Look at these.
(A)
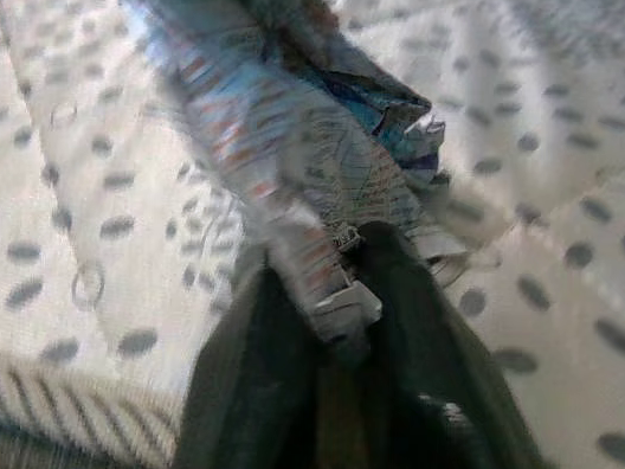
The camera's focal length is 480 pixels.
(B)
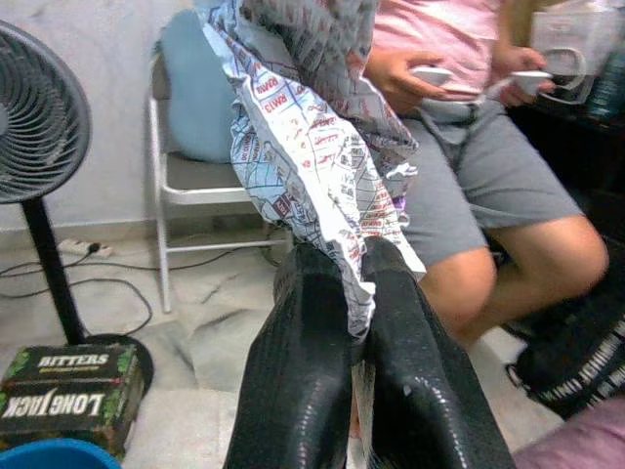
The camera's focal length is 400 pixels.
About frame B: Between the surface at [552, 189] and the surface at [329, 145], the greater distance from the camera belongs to the surface at [552, 189].
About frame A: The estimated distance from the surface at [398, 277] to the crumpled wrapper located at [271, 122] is 1.3 in.
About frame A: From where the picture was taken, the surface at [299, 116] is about 3.2 in away.
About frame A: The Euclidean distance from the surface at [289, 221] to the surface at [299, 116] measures 0.8 in.
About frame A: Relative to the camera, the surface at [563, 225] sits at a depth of 4.8 in.
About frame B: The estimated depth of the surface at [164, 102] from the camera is 47.3 in.
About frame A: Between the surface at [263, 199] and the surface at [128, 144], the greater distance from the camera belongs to the surface at [128, 144].
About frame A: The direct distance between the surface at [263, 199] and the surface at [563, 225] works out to 3.3 in.
